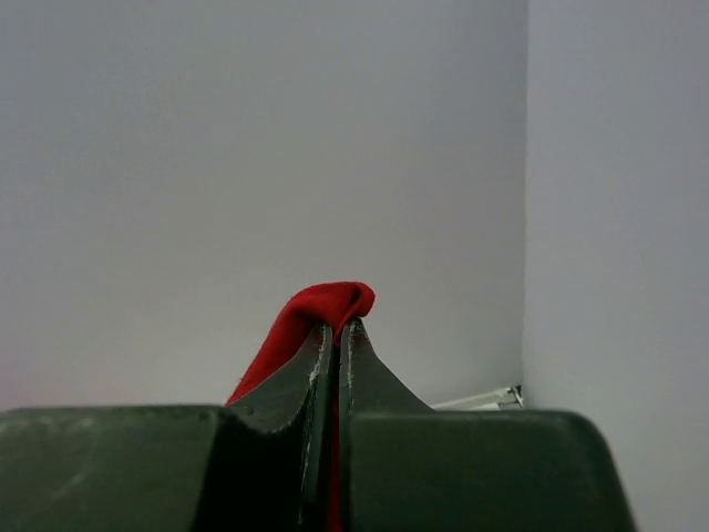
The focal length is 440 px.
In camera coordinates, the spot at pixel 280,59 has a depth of 54.6 centimeters.
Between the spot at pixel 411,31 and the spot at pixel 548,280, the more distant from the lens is the spot at pixel 548,280.
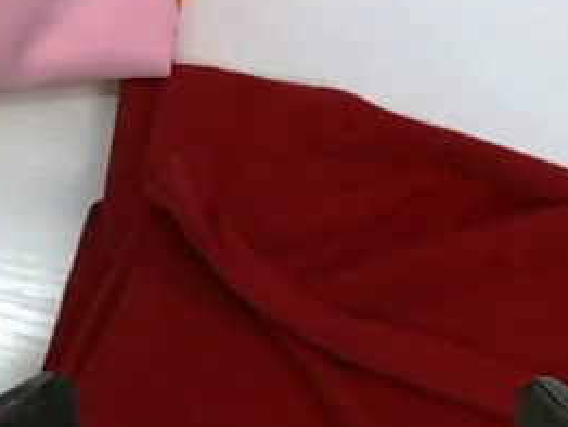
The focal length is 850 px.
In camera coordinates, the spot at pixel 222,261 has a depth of 32.0 centimeters.
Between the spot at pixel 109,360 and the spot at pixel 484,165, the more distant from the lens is the spot at pixel 484,165.
